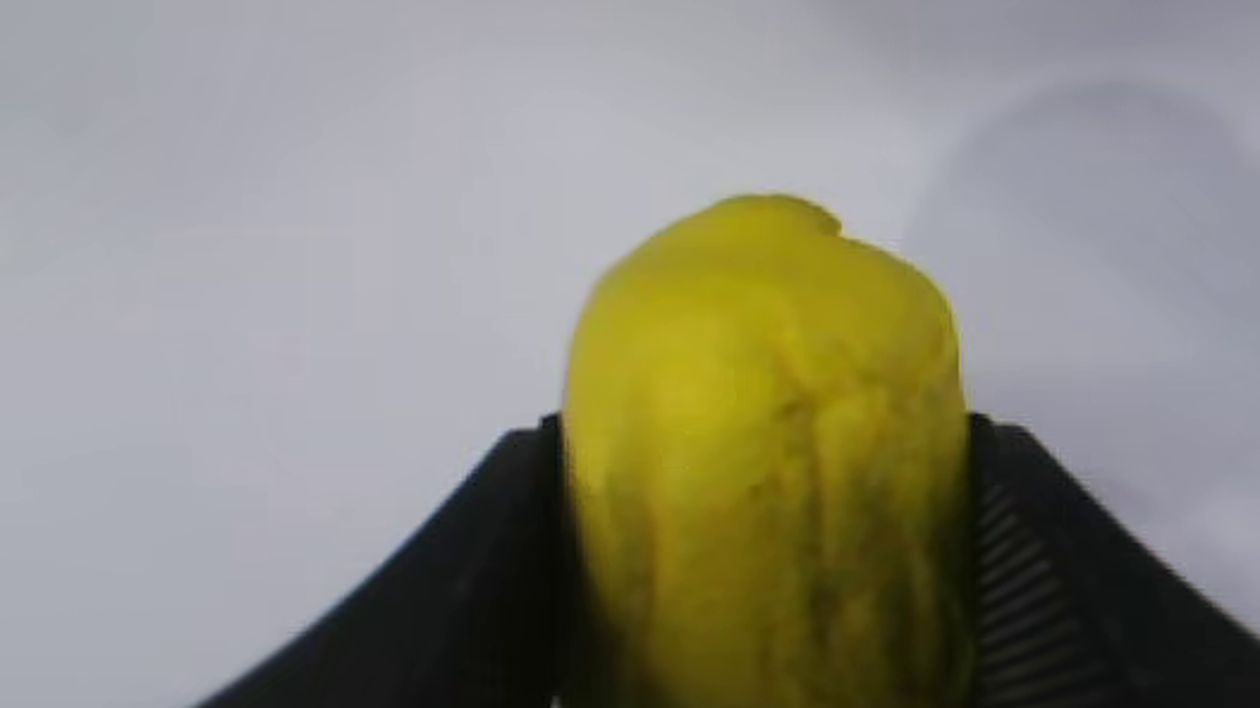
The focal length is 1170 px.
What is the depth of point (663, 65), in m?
0.198
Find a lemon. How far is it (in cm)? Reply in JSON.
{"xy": [761, 702], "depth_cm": 9.9}
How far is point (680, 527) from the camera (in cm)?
9.8
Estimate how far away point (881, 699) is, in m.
0.102
